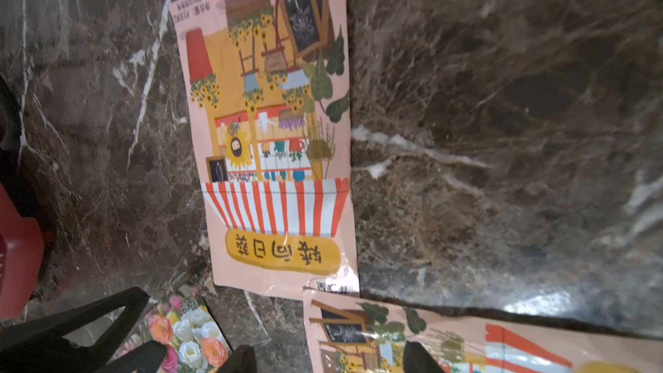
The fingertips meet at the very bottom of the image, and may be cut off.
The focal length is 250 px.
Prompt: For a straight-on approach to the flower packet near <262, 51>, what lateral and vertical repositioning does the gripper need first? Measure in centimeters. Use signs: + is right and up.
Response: (-3.7, 10.3)

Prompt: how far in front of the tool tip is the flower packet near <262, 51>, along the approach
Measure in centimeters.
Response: 9.3

